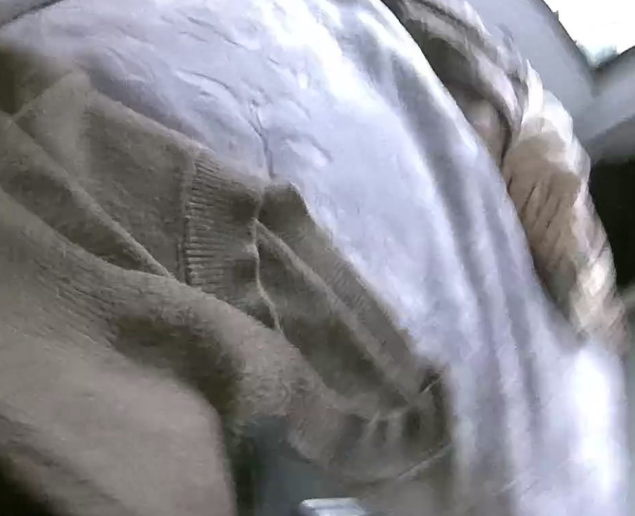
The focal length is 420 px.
Which one is more in the foreground, the point at (452, 248) or the point at (459, 468)?
Options: the point at (452, 248) | the point at (459, 468)

the point at (459, 468)

From this vantage point, how far off is the point at (513, 158)?
Options: 114 mm | 398 mm | 213 mm | 61 mm

398 mm

In this picture, how far from the camera is the point at (148, 391)?
Options: 61 mm | 98 mm

98 mm

Pick the farther one: the point at (560, 421) or the point at (56, 502).
Options: the point at (56, 502) | the point at (560, 421)

the point at (560, 421)

